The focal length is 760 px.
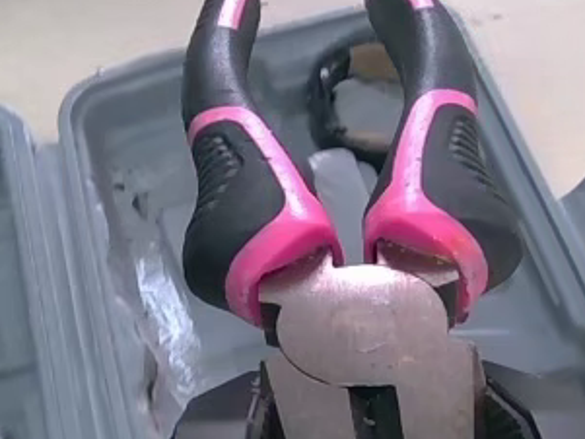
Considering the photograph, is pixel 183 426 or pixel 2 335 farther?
pixel 2 335

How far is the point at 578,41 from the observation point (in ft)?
0.901

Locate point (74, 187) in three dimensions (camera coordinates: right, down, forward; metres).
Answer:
(-0.060, -0.009, 0.214)

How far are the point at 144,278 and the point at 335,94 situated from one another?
0.079 metres

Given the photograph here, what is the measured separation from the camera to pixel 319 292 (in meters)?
0.089

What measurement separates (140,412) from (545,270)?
113 millimetres

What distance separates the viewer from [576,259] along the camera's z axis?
19.7cm

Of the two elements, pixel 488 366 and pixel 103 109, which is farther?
pixel 103 109

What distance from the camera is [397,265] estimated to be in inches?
3.66

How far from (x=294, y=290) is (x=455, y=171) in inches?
1.08

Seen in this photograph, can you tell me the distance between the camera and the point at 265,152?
10.6 cm

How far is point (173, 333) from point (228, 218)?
119 millimetres

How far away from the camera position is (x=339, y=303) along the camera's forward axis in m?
0.088

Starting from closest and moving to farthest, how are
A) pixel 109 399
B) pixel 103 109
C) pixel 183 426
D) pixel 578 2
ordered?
pixel 183 426
pixel 109 399
pixel 103 109
pixel 578 2

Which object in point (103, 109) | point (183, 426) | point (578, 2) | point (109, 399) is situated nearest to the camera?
point (183, 426)

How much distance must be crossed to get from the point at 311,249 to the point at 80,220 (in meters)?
0.131

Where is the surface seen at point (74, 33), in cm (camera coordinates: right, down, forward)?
(-7.8, -6.5, 28.1)

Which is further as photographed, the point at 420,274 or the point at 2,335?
the point at 2,335

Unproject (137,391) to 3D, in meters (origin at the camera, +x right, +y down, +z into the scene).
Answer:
(-0.039, 0.043, 0.188)

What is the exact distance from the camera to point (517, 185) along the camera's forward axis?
214 millimetres

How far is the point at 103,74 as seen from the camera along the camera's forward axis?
232 millimetres

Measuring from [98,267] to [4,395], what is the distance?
0.042 metres

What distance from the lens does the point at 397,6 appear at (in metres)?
0.143
